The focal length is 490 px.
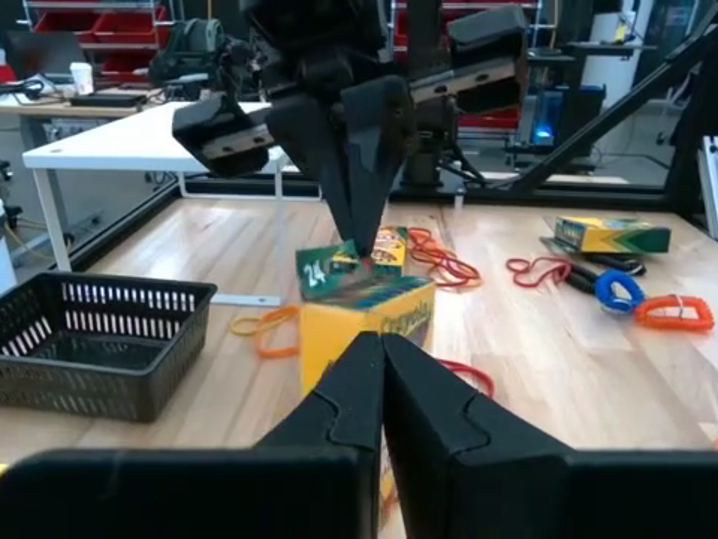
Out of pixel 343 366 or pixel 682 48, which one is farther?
pixel 682 48

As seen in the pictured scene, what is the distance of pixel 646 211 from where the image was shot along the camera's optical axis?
710mm

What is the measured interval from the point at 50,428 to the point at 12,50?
2743 millimetres

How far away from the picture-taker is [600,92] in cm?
328.9

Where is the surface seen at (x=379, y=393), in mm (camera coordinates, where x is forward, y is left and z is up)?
(77, -3, -20)

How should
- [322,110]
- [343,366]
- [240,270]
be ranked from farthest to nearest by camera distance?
1. [240,270]
2. [322,110]
3. [343,366]

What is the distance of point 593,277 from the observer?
489mm

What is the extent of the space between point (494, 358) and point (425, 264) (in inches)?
6.74

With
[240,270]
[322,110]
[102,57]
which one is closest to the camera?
[322,110]

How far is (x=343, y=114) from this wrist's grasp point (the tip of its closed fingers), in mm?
166

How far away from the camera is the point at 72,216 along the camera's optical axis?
258.8 centimetres

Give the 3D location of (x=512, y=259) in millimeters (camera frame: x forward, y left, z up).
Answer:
(547, -170, 11)

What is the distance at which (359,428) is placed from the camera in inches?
2.52

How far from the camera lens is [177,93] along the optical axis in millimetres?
2006

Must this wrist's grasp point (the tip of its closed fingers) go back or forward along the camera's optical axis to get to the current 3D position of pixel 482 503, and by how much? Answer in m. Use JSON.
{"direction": "back", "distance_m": 0.059}

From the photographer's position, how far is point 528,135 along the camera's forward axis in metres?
3.61

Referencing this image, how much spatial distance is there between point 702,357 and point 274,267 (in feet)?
1.28

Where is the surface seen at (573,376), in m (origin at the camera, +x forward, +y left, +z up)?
(0.367, -0.160, -0.080)

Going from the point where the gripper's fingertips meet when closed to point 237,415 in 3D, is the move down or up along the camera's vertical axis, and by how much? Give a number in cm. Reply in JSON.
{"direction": "down", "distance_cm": 7.7}

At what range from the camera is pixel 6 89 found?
209.5 centimetres

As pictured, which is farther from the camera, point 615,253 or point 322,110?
point 615,253

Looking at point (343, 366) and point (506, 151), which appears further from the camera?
point (506, 151)

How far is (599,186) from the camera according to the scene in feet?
2.44

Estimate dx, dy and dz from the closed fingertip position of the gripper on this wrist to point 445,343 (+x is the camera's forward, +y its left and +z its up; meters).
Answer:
(0.293, -0.065, -0.041)

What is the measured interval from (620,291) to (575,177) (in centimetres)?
36.0

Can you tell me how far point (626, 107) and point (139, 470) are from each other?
0.76 m

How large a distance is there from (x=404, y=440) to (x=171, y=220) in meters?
0.62
